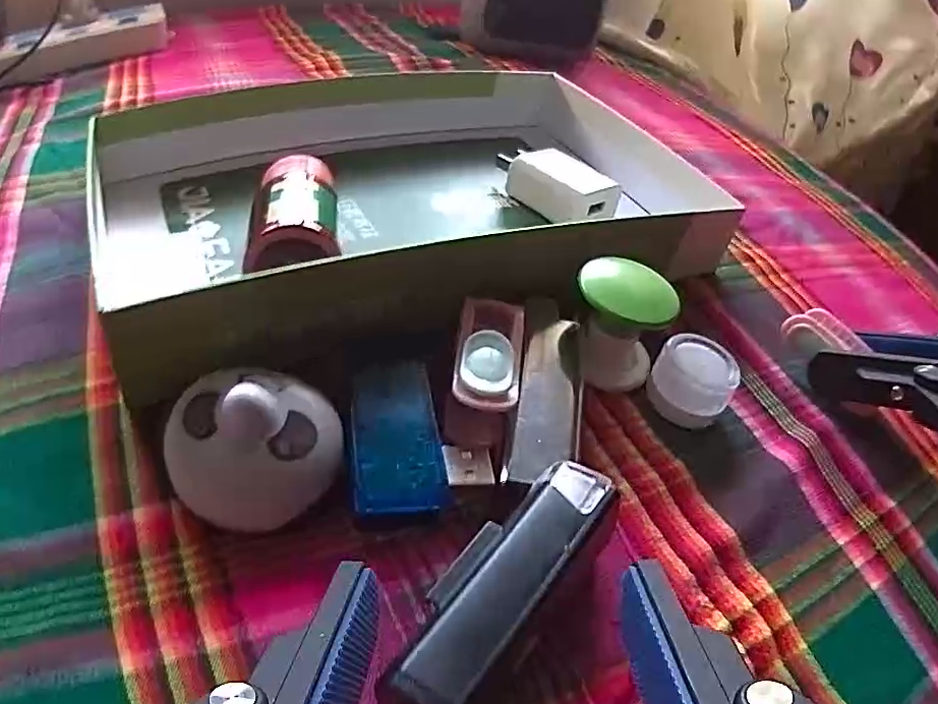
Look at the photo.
Operator: To drag the black flashlight away from the white jar at <692, 378>, should I pull it rightward in the picture?
Robot: no
Operator: If a robot cleared objects in order of distance from the camera, nearest first, would the grey round gadget be cleared before the white charger?
Robot: yes
Operator: Would swinging the camera right bring the grey round gadget closer to the middle of the image?
Robot: no
Operator: Using a camera frame where z increases straight out from the lens, is the z value of the black flashlight larger than that of the red-capped bottle at <294, 211>?
Robot: no
Operator: In a camera frame with z pointing forward, is the z-offset from the black flashlight to the white jar at <692, 378> negative or positive?
Robot: positive
Operator: If this photo were flipped horizontally, which side of the black flashlight would the white jar at <692, 378> appear on, left or right?
Robot: left
